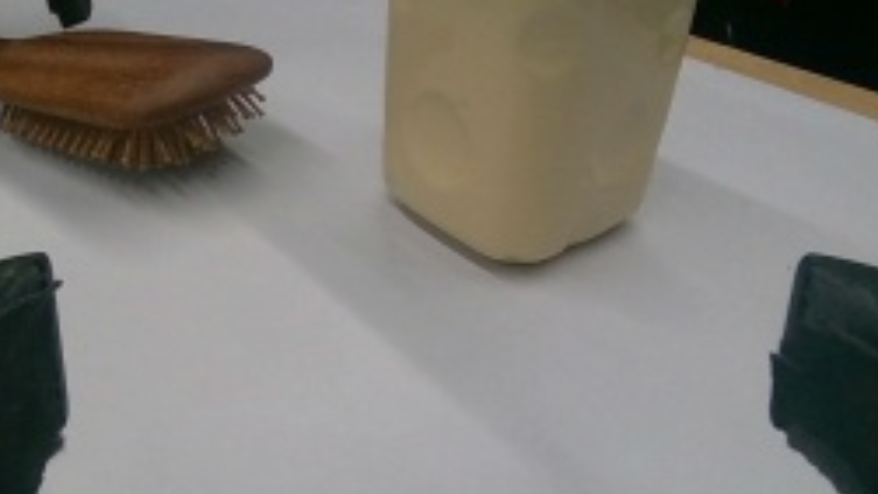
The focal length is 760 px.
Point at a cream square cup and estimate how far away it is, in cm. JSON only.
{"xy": [540, 75], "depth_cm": 22.2}
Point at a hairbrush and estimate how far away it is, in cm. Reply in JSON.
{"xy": [110, 75], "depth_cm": 30.0}
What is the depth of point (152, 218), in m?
0.295
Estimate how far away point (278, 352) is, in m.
0.232
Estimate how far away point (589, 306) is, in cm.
25.1
